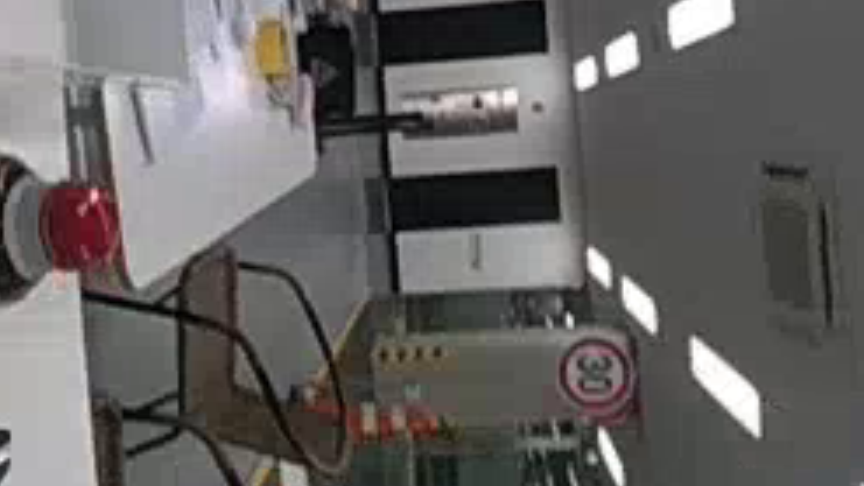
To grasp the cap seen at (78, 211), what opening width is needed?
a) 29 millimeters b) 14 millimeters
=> a
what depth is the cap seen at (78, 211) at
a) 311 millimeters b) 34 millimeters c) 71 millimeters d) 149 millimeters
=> a
